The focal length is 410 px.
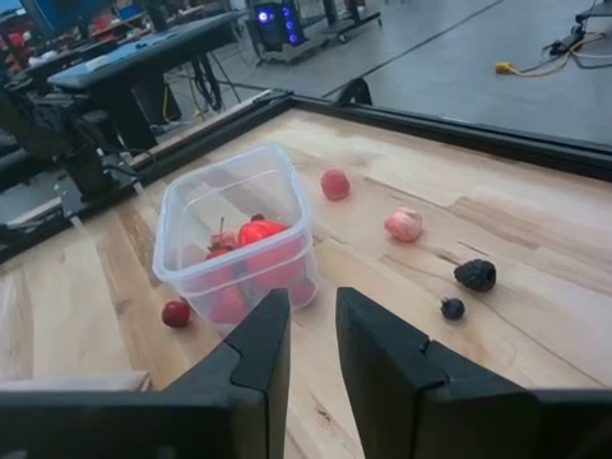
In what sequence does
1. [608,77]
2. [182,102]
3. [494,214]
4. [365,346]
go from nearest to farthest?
1. [365,346]
2. [494,214]
3. [608,77]
4. [182,102]

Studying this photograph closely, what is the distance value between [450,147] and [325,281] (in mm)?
234

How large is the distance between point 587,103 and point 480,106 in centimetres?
50.6

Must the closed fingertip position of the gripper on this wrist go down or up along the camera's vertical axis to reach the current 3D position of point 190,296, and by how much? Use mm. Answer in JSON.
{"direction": "down", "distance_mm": 30}

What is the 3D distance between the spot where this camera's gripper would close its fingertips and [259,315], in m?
0.026

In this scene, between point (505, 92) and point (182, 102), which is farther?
point (182, 102)

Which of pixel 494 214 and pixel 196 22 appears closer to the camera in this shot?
pixel 494 214

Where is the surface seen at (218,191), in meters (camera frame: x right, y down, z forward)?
(-0.091, -0.039, 0.426)

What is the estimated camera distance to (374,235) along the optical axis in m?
0.392

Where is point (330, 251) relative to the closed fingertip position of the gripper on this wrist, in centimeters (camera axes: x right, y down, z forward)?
(2.1, 0.2, 28.1)

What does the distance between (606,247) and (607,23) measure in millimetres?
3273

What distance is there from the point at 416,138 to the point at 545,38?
3099 mm

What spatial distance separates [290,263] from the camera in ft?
0.971

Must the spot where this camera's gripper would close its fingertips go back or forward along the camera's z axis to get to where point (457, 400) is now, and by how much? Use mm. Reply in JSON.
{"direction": "back", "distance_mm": 58}

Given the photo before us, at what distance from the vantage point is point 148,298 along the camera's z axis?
41.1 centimetres

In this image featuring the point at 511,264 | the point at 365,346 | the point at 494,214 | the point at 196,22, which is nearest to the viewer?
the point at 365,346

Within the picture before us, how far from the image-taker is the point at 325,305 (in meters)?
0.335

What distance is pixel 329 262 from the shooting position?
14.92 inches

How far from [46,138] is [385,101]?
2684mm

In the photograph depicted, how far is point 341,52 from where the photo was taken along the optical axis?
166.62 inches

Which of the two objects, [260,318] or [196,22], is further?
[196,22]

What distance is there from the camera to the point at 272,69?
4521mm

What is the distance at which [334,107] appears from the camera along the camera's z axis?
65.1 cm

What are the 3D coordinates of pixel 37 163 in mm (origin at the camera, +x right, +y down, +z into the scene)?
(-617, -151, 901)

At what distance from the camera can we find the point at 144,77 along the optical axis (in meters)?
0.991

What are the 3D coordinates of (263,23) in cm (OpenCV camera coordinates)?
(-46.7, -222.1, 444.2)

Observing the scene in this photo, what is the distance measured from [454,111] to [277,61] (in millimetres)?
2797
